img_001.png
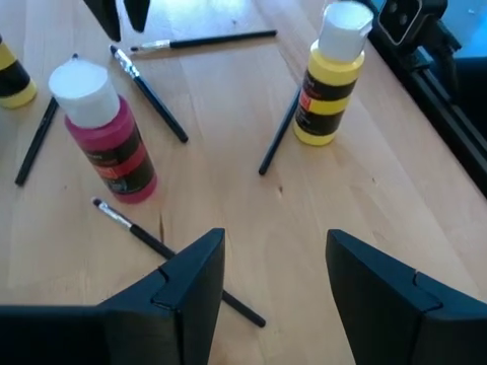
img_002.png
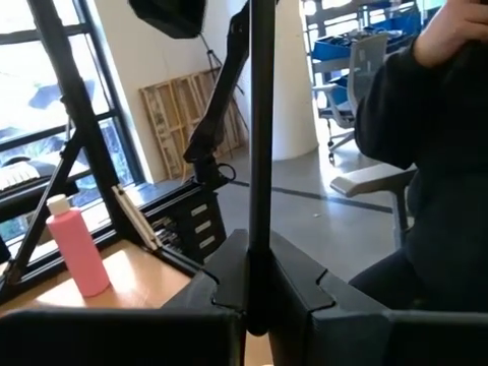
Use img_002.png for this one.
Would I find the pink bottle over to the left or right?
left
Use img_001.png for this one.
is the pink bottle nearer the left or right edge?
left
